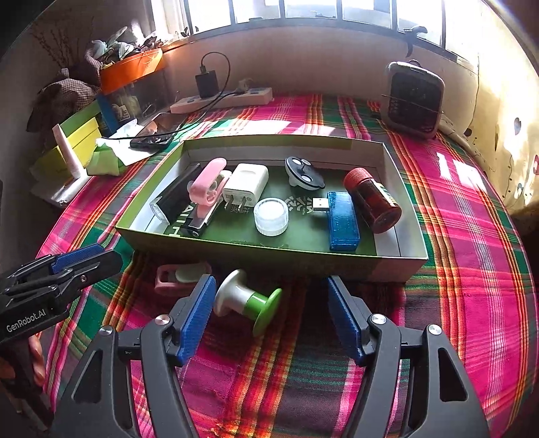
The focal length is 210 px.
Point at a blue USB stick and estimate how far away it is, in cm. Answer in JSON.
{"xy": [337, 204], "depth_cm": 16.6}
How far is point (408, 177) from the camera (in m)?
0.211
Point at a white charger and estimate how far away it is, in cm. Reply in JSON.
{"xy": [244, 189], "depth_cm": 18.0}
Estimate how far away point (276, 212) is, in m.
0.162
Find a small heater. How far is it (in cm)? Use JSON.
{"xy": [412, 101], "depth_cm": 24.1}
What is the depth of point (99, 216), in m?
0.216
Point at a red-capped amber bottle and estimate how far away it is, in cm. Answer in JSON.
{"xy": [377, 206], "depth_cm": 14.4}
